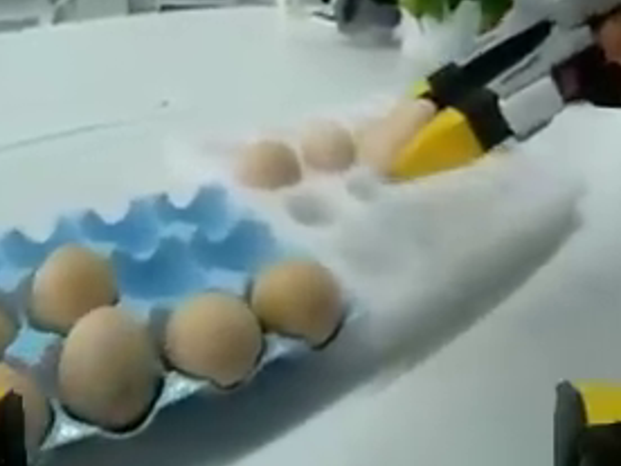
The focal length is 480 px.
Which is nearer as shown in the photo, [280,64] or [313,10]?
[280,64]

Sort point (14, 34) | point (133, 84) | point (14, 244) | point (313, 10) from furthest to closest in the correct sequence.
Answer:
point (313, 10) → point (14, 34) → point (133, 84) → point (14, 244)

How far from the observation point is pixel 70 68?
0.596 meters

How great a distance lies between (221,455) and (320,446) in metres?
0.043

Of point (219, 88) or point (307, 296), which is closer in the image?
point (307, 296)

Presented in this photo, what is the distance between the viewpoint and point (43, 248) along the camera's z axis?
24.2cm

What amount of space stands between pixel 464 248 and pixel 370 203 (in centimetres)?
7.0

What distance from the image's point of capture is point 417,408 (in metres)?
0.220

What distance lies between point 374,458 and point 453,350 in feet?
0.276

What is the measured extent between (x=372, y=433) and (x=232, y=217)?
150 mm

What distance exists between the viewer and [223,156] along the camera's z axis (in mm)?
346

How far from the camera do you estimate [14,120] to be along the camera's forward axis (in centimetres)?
43.4

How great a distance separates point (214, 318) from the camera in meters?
0.186

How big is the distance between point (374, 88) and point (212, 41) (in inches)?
12.71

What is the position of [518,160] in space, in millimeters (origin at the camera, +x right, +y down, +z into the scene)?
(193, -62, 408)

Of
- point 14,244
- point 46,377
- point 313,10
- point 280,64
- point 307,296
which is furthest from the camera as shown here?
point 313,10

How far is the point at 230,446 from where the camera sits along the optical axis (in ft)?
0.629

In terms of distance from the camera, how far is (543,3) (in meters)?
0.222

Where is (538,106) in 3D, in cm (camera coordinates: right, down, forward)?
(12.0, -6.2, 22.3)

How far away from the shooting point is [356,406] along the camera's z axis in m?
0.218

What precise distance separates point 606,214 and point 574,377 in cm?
23.5

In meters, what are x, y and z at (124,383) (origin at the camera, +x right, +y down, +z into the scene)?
(-0.068, 0.058, 0.163)
